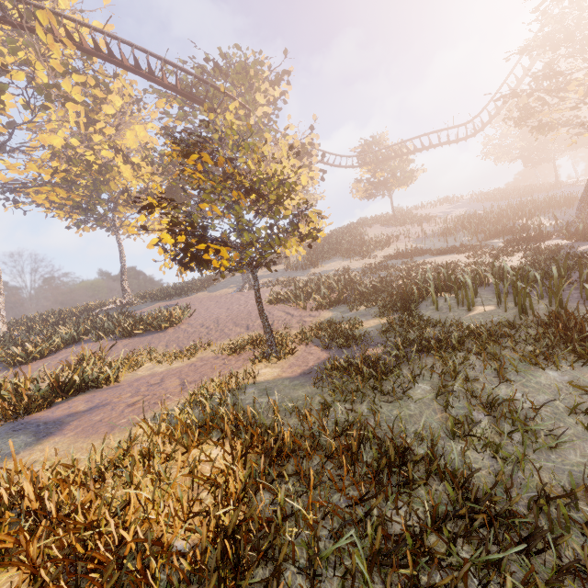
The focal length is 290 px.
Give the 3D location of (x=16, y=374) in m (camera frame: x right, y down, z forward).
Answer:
(-9.41, 2.73, 9.98)

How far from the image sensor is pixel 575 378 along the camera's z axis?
187 inches

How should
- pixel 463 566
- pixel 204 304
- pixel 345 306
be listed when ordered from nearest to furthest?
pixel 463 566 → pixel 345 306 → pixel 204 304

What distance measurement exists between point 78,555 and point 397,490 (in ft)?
10.3

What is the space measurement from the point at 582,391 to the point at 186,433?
19.0 feet

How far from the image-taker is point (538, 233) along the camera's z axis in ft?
61.0

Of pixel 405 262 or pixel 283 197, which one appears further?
pixel 405 262

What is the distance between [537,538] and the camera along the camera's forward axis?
2338 millimetres

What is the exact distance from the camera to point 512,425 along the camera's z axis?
405 centimetres

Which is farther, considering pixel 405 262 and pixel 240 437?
pixel 405 262

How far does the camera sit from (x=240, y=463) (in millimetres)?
3680

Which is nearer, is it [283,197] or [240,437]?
[240,437]

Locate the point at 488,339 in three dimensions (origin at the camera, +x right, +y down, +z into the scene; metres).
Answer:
(4.11, 0.96, 6.22)

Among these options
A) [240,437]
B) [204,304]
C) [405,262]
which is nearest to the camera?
[240,437]

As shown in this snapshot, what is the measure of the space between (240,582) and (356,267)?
2357 centimetres

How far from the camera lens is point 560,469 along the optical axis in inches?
132

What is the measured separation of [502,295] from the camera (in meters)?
9.91

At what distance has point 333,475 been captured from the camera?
3428 millimetres

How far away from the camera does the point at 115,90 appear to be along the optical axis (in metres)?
27.6

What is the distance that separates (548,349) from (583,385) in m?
0.95

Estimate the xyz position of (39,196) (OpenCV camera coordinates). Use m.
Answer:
(-21.55, -8.30, 24.94)

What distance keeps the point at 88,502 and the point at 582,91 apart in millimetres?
25074

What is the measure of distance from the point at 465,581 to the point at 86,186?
34870mm
